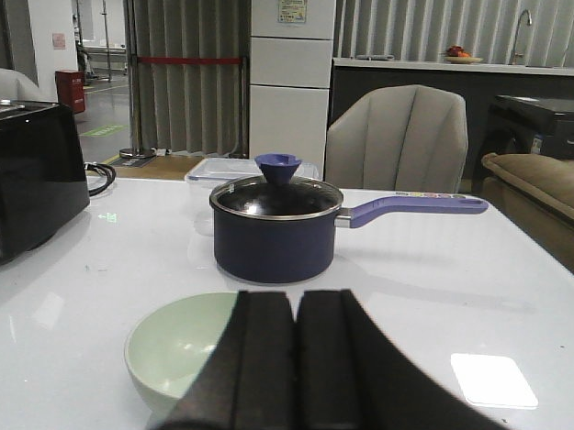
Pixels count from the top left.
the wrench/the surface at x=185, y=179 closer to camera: not in view
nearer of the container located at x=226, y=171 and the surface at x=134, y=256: the surface at x=134, y=256
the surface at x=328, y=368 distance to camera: 9.2 centimetres
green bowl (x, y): x=180, y=345
